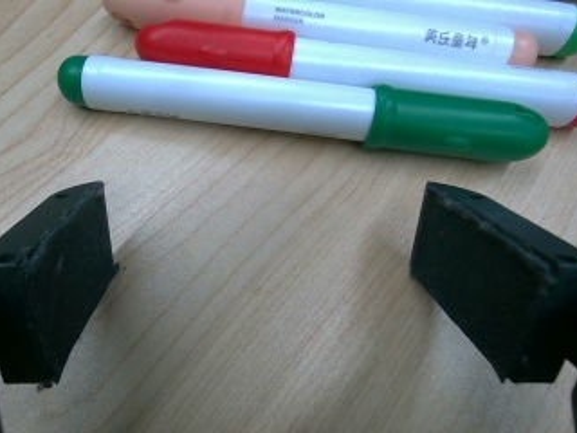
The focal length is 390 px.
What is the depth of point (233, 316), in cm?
9.5
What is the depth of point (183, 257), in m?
0.101
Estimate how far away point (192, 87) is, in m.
0.107
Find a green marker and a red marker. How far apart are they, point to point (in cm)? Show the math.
Green marker: at (458, 127), depth ~ 10.2 cm
Red marker: at (567, 94), depth ~ 10.7 cm
Difference in the image plane ~ 3.4 cm
Depth difference = 10.7 - 10.2 = 0.5 cm
Total distance = sqrt(difference in the image plane**2 + depth difference**2) = sqrt(3.4**2 + 0.5**2) = 3.4 cm
